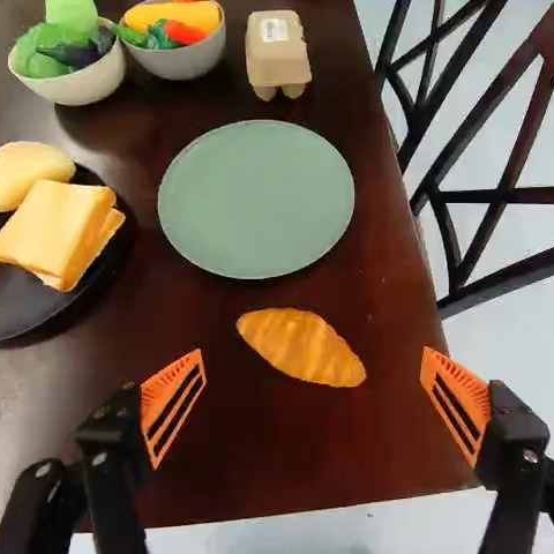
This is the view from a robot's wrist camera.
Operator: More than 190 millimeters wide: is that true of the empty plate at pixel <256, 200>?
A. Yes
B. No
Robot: A
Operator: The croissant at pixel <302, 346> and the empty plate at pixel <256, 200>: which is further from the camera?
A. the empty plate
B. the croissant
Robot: A
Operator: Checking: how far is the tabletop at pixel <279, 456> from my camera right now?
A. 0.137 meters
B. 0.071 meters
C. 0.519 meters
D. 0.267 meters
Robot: D
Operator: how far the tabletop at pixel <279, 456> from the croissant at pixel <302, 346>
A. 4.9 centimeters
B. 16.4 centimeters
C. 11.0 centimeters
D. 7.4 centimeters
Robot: C
